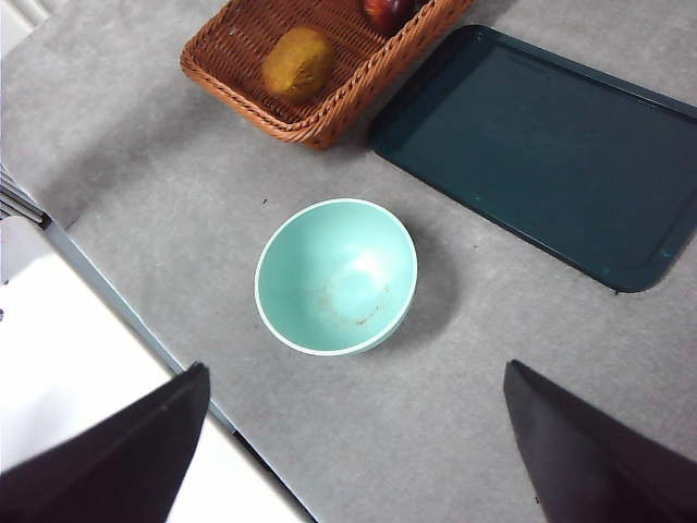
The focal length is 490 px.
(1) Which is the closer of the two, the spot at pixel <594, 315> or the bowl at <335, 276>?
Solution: the spot at pixel <594, 315>
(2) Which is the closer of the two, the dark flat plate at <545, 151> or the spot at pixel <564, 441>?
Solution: the spot at pixel <564, 441>
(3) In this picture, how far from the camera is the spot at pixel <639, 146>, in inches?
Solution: 15.1 in
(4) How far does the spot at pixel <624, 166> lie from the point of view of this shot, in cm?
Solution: 38.1 cm
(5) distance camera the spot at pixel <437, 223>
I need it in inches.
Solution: 15.9 in
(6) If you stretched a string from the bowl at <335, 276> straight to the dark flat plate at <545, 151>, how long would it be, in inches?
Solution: 7.8 in
